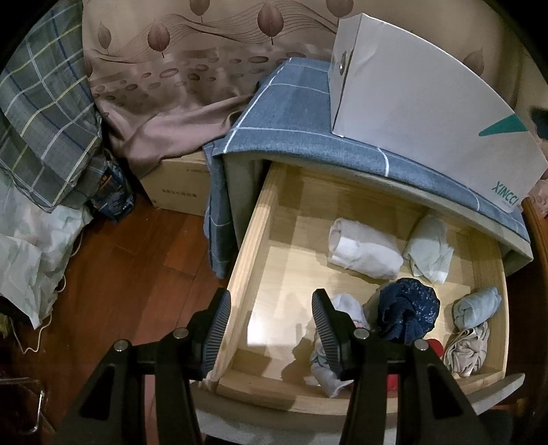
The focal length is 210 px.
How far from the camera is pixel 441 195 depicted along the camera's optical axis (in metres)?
0.14

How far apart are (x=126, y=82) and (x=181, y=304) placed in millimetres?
636

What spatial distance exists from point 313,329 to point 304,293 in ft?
0.14

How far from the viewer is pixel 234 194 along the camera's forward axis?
0.682 ft

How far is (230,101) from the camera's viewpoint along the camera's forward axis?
1.460 feet

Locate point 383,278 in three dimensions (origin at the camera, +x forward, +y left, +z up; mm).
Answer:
(227, -137, -52)

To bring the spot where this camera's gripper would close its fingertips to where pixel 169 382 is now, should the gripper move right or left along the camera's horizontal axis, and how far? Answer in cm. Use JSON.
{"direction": "left", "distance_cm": 3.1}

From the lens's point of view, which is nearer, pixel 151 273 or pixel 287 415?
pixel 287 415

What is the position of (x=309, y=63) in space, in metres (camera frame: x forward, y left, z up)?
(0.302, -0.075, 0.335)

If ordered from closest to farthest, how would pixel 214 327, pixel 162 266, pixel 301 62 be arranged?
pixel 214 327 < pixel 301 62 < pixel 162 266

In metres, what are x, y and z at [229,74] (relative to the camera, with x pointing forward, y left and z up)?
(0.384, 0.098, 0.383)

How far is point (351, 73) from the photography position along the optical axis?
11.1 centimetres

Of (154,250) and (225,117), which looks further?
(154,250)

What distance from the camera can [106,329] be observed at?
43.9 centimetres

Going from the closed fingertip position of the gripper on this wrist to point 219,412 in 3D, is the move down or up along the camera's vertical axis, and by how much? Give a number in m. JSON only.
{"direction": "down", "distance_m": 0.081}

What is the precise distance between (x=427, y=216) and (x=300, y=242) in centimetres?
20.7

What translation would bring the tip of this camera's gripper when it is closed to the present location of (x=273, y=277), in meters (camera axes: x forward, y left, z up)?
(0.111, -0.003, -0.013)

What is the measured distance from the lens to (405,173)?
140mm

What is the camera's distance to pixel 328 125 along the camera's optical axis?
0.562 ft

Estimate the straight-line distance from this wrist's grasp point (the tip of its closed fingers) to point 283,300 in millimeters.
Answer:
106

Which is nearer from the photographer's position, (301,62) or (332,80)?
(332,80)

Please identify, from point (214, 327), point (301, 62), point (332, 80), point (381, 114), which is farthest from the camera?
point (301, 62)

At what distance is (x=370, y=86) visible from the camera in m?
0.12

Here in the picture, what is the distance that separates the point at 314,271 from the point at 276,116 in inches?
6.96

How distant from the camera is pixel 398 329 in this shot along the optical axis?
154 mm

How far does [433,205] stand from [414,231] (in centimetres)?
13.8

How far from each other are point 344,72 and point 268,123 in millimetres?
79
